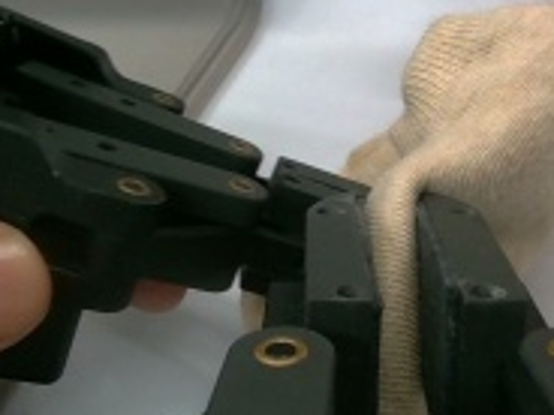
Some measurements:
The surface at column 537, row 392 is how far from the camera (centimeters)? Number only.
6.3
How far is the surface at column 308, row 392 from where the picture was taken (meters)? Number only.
0.063
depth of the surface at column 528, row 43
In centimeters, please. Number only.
9.6
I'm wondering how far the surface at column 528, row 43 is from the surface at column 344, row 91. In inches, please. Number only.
4.6
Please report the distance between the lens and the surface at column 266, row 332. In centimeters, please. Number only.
7.2
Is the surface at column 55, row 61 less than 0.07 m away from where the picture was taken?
no
